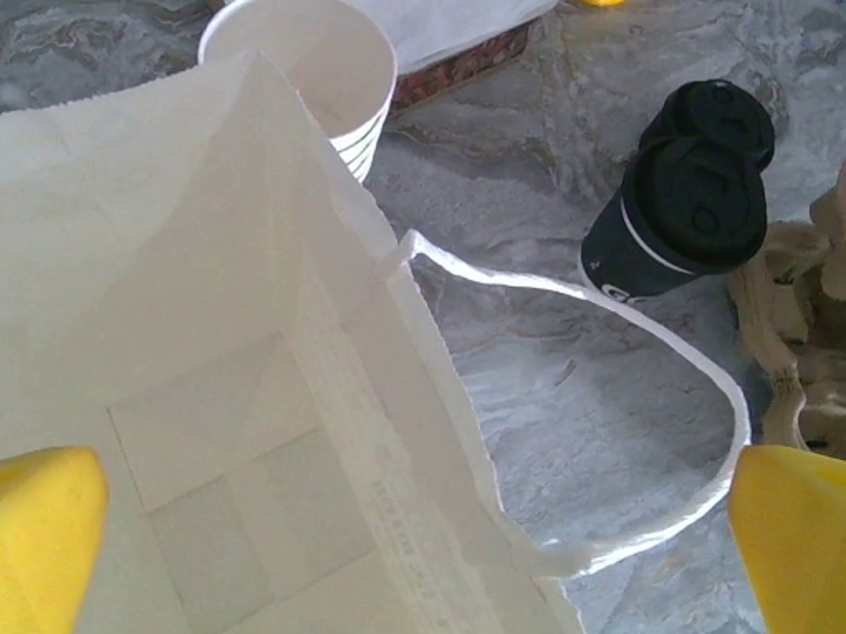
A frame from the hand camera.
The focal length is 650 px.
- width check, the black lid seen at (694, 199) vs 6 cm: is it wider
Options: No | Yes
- Yes
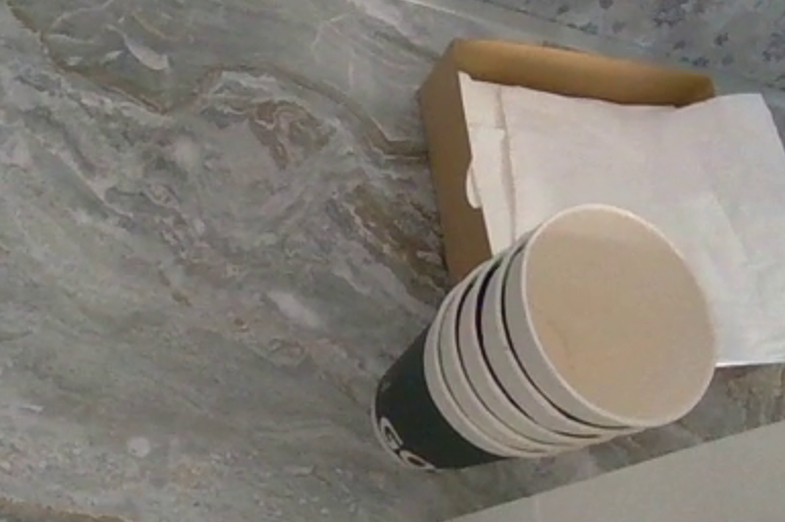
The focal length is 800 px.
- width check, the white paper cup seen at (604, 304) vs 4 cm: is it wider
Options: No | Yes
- Yes
